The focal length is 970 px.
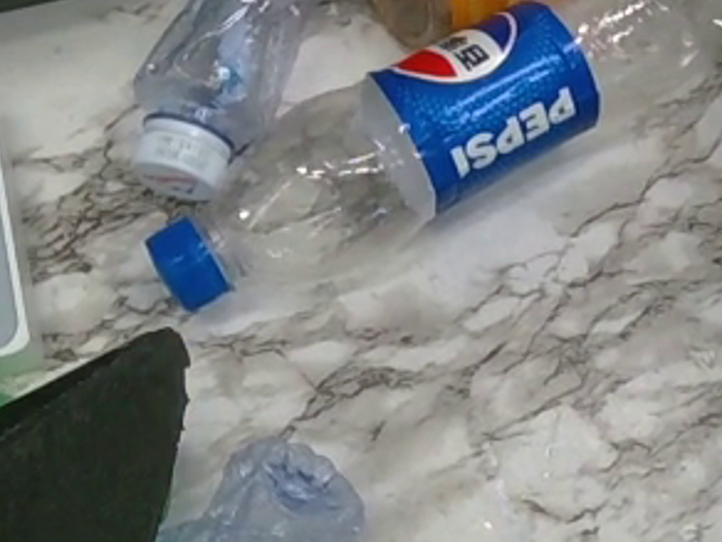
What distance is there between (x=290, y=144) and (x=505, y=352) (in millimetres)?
114

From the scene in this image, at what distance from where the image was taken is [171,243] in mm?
338

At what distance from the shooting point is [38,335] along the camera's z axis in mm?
361

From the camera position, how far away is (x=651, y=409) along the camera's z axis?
36.2 centimetres

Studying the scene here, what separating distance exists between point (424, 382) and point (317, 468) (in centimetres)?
7.5

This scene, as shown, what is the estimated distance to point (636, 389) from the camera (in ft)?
1.196

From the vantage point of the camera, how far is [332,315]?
1.214ft

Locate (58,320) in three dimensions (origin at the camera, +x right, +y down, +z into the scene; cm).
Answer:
(-10.6, 1.7, 36.5)

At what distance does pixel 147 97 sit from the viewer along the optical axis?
36.1 centimetres

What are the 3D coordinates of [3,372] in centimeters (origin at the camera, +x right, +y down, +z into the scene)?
(-11.8, 3.3, 34.7)

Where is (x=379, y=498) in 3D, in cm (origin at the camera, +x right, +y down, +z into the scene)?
(0.7, 8.0, 34.7)

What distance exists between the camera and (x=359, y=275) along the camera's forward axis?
0.376 meters

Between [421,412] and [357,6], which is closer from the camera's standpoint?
[421,412]

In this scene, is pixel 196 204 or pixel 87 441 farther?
pixel 196 204

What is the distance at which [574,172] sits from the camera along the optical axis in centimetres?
39.7

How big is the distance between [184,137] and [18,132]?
0.263ft

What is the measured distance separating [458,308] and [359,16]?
13.7 centimetres

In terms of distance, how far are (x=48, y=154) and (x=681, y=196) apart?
0.252 m

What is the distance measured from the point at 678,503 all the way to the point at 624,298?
8.2 cm

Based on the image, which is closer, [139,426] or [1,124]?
[139,426]

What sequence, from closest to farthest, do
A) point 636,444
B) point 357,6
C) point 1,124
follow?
1. point 636,444
2. point 1,124
3. point 357,6

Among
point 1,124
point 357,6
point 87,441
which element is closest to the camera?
point 87,441

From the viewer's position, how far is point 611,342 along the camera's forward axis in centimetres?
37.1
